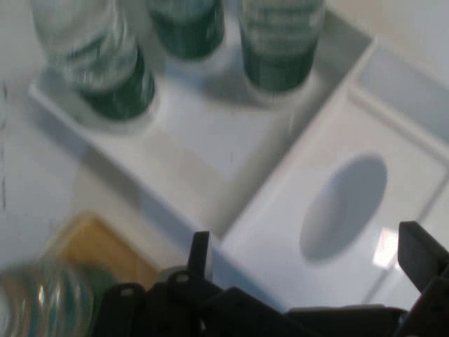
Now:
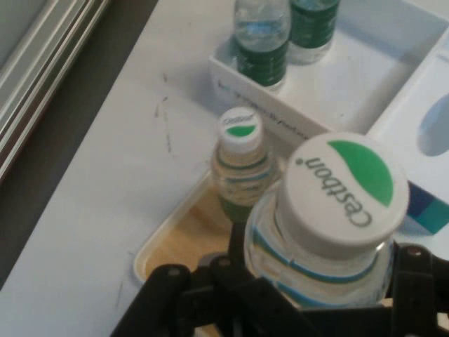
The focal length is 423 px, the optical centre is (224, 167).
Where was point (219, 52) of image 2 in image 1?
[43, 79]
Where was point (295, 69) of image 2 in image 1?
[177, 85]
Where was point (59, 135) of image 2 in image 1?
out of view
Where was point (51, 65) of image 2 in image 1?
out of view
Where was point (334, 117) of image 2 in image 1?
[222, 158]
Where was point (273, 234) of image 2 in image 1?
out of view
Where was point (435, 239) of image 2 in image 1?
out of view
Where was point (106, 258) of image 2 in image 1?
out of view
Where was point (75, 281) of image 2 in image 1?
out of view
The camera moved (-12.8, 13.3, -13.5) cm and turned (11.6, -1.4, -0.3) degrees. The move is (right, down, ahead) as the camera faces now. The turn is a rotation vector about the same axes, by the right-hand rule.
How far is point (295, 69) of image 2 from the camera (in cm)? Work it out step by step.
Match in image 1: (177, 85)
Lens distortion: small
With the camera's turn undone = (177, 85) rotated by (-11.6, 1.4, 0.3) degrees = (188, 172)
Parallax in x = 188 - 295 = -107 px
Pixels from centre = 188 - 224 = -36 px
Depth = (focal length * move right - pixels from centre * move ahead) / parallax = (423 * (-12.8) - (-36) * (-13.5)) / (-107) = (-5414.4 - 486) / (-107) = -5900.4 / (-107) = 55.1 cm
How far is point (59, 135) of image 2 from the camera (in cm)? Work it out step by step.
Match in image 1: out of view, so can't triangulate
Depth: about 59.4 cm
